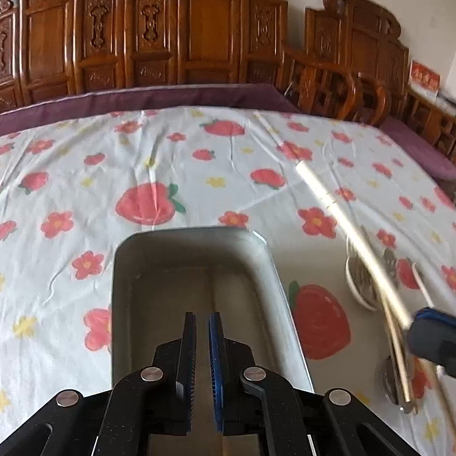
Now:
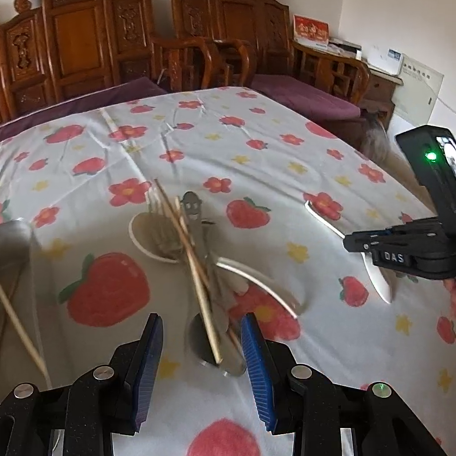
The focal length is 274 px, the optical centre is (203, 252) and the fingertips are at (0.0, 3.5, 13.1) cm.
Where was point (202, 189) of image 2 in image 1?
[377, 240]
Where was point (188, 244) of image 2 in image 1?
[385, 297]
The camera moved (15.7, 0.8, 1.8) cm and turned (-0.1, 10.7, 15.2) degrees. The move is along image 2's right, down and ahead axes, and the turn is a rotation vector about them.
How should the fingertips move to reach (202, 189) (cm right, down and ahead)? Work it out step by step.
Same point in image 1: (377, 240)
Lens distortion: too large to triangulate
Depth ~ 32.7 cm
Right of the camera ~ -0.1 cm
Down from the camera ~ -7.7 cm
Offset = (right, down, depth) - fingertips = (-0.1, -7.7, 32.7) - (0.0, 3.5, 13.1) = (-0.1, -11.2, 19.6) cm
Is that point where the fingertips would close? no
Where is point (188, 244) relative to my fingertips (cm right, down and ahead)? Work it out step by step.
Same point in image 1: (385, 297)
Lens distortion: too large to triangulate
Depth ~ 23.8 cm
Right of the camera = (x - centre x) * depth / focal length = (188 - 203) * 23.8 / 274 = -1.3 cm
Down from the camera = (y - centre y) * depth / focal length = (244 - 252) * 23.8 / 274 = -0.7 cm
Offset = (right, down, depth) - fingertips = (-1.3, -0.7, 23.8) - (0.0, 3.5, 13.1) = (-1.3, -4.2, 10.7) cm
Is that point where the fingertips would close? no
